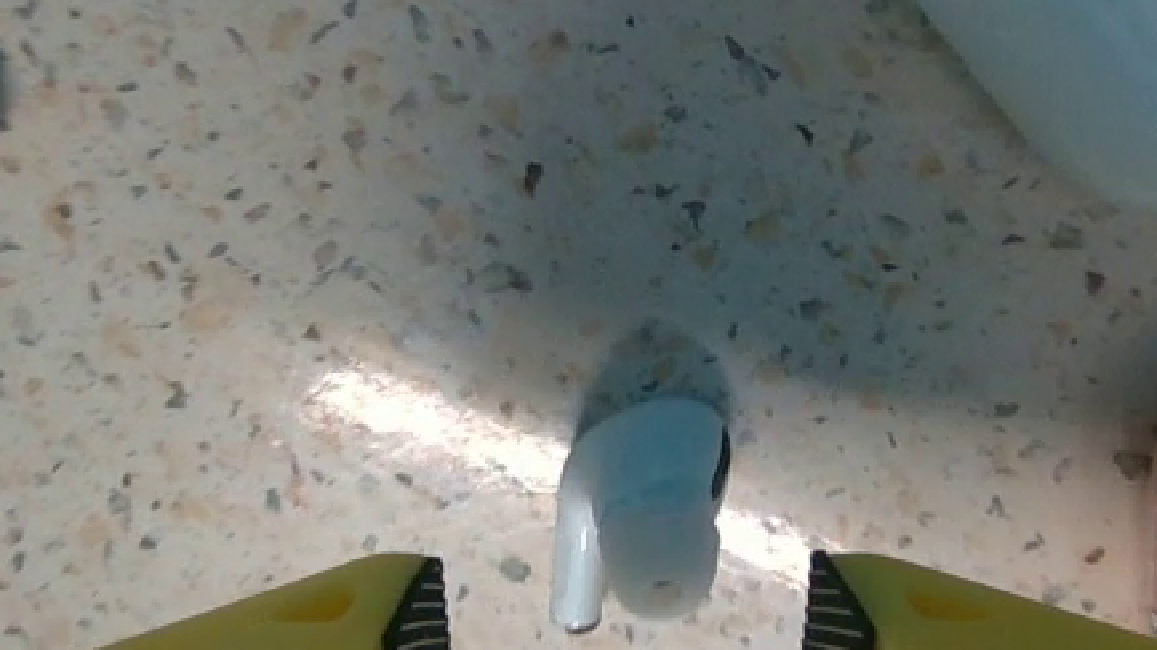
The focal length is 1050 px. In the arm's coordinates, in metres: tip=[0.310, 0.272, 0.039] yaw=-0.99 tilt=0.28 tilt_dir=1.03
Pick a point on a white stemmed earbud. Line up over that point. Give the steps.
White stemmed earbud: pixel (643, 475)
Going straight down, the gripper lands at: (637, 546)
Gap right in the picture ≈ 0.001 m
Gap up in the picture ≈ 0.004 m
Picture right, in the arm's axes = (cos(yaw), sin(yaw)) = (cos(-0.99), sin(-0.99)) = (0.549, -0.836)
Picture up, in the arm's axes = (-sin(yaw), cos(yaw)) = (0.836, 0.549)
Move = gap right × picture right + gap up × picture up = 0.001 × (0.549, -0.836) + 0.004 × (0.836, 0.549) = (0.004, 0.001) m
Target = tip + move = (0.310, 0.272) + (0.004, 0.001) = (0.314, 0.273) m
Length of the move = √(0.004² + 0.001²) = 0.004 m
Lined up to begin with (within 0.02 m)? 0.004 < 0.02, so yes
